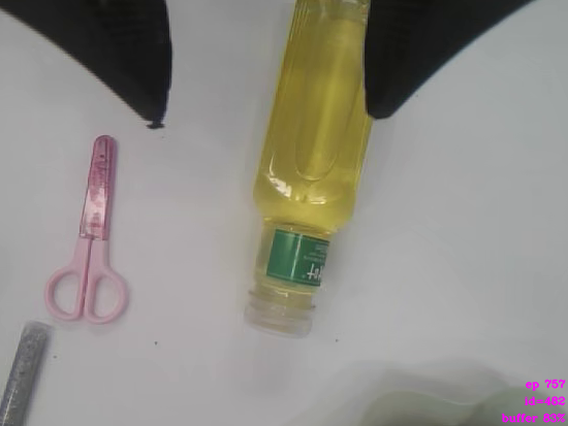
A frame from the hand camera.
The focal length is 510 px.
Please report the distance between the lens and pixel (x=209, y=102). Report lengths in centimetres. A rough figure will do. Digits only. 34
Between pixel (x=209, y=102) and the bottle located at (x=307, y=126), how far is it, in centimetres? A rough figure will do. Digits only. 9
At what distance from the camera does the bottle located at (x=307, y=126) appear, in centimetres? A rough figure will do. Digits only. 28
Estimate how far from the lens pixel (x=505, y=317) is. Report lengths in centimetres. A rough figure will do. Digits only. 32
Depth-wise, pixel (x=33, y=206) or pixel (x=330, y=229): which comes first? pixel (x=330, y=229)
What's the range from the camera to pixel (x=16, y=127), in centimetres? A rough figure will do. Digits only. 34
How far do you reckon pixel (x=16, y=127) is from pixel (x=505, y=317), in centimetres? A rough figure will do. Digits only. 34
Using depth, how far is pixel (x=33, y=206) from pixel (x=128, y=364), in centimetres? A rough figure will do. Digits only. 12
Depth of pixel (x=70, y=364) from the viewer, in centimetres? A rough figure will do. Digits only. 33
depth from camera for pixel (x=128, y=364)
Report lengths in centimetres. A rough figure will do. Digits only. 33
